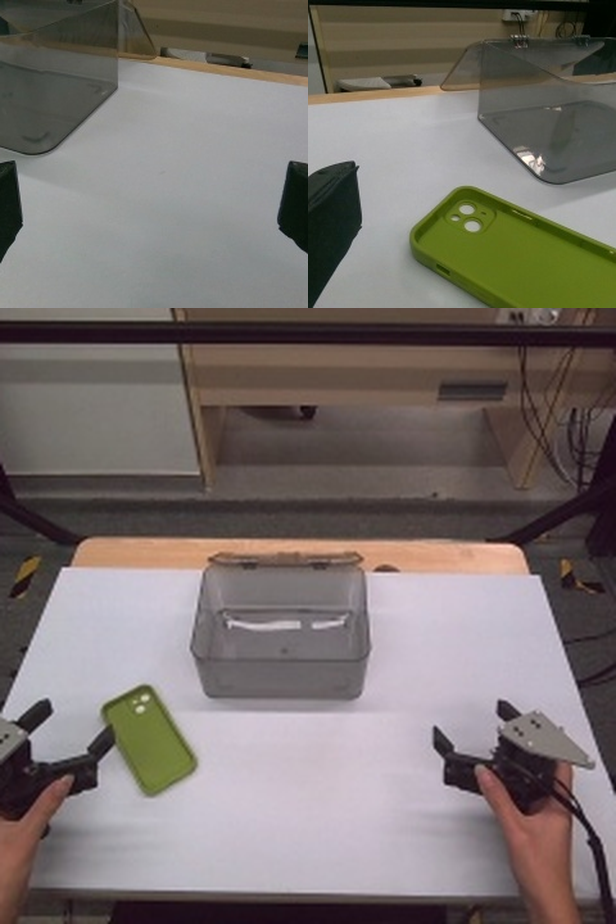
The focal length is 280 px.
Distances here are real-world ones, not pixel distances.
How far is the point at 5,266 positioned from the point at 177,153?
6.07 inches

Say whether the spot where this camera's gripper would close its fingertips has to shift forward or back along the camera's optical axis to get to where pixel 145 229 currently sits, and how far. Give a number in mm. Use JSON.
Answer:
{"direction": "forward", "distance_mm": 66}

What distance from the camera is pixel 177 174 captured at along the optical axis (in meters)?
0.22

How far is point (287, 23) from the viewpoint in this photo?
121.7 centimetres

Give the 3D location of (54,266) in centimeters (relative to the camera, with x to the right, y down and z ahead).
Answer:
(-5.7, 6.4, 15.3)

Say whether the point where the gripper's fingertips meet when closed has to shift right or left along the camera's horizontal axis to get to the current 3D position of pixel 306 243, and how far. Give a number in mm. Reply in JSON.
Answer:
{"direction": "right", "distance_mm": 49}

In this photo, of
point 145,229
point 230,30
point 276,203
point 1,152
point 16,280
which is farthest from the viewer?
point 230,30

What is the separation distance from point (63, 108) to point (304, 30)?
129.0 centimetres

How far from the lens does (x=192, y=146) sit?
252 millimetres

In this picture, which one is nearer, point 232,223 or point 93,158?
point 232,223

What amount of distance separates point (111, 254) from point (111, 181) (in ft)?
0.20

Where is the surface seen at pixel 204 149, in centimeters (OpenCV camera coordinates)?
(4.3, -0.4, 25.1)

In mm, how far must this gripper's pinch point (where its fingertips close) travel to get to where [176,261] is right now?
76

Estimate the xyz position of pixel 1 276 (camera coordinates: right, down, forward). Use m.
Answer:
(-0.084, 0.068, 0.145)

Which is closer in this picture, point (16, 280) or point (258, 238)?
point (16, 280)

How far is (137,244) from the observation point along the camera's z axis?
169 mm

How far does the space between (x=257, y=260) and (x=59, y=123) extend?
179 mm

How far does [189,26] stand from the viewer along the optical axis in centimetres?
135.1

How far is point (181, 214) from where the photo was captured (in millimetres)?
190

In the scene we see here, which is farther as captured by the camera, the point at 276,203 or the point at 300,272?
the point at 276,203

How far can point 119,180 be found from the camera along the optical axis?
21.2 cm

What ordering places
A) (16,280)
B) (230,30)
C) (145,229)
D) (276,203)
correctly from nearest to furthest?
(16,280) < (145,229) < (276,203) < (230,30)

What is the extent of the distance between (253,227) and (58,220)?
12.6cm

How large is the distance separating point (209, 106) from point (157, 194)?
14.9 centimetres

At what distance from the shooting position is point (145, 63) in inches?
16.11

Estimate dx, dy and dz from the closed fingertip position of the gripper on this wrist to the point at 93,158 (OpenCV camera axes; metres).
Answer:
(-0.048, -0.003, 0.119)

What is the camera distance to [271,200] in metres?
0.21
